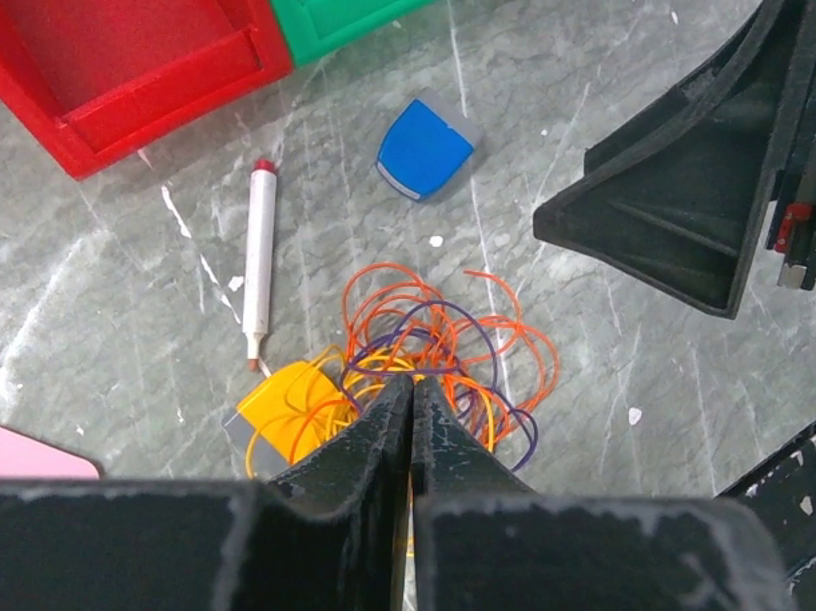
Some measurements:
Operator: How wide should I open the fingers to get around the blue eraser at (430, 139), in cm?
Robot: 4.2 centimetres, roughly.
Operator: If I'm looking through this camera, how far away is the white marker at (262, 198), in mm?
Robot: About 305 millimetres from the camera.
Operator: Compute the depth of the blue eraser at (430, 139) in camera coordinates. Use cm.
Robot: 31.6 centimetres, roughly.
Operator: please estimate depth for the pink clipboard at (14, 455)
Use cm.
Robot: 27.7 centimetres.
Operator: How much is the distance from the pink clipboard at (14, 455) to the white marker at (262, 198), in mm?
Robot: Just about 175 millimetres.
